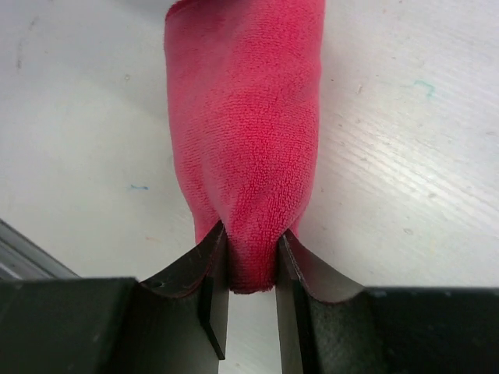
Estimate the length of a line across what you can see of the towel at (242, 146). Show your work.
Actual span ≈ 6.7 cm
Edges: (172, 146), (316, 146)
Span in pixels = 316 - 172 = 144 px
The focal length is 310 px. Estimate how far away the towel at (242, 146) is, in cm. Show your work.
Depth = focal length * actual span / span in pixels = 310 * 6.7 / 144 = 14.4 cm
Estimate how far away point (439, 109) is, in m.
0.180
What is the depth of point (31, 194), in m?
0.236
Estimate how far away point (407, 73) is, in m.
0.183
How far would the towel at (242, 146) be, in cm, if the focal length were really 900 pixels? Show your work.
Depth = focal length * actual span / span in pixels = 900 * 6.7 / 144 = 41.9 cm
